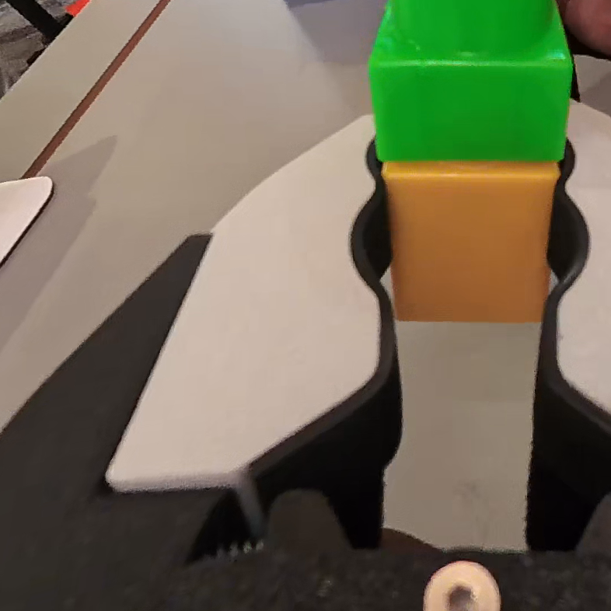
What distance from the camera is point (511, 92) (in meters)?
0.09

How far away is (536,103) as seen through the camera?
0.09 meters

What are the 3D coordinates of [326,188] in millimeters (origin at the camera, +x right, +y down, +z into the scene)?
(4, -20, 104)

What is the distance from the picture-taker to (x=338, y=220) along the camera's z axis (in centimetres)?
9.7

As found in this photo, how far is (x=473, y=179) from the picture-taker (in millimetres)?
102

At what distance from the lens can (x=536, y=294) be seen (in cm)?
11.8

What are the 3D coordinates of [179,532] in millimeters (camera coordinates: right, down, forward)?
(-10, 19, 68)

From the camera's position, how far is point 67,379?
0.08 metres

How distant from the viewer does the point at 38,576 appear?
6.8cm

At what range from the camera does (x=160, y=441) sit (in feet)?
0.25

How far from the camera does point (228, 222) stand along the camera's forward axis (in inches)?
4.00
